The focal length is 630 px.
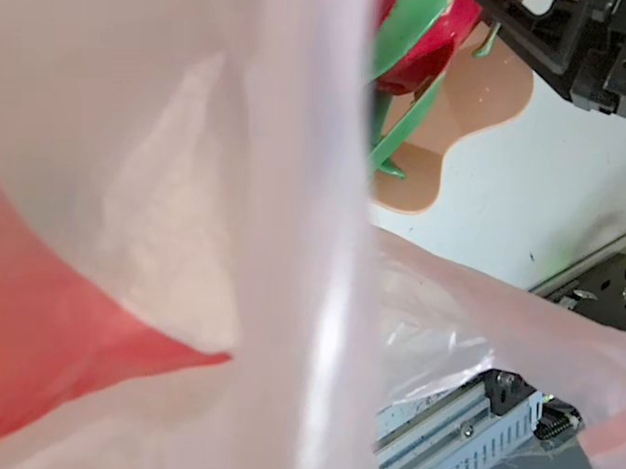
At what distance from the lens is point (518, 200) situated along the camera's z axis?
1.646 feet

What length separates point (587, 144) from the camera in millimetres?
542

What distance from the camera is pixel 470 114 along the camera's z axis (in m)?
0.385

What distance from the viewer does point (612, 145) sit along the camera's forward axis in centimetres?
56.7

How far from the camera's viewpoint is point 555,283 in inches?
21.88
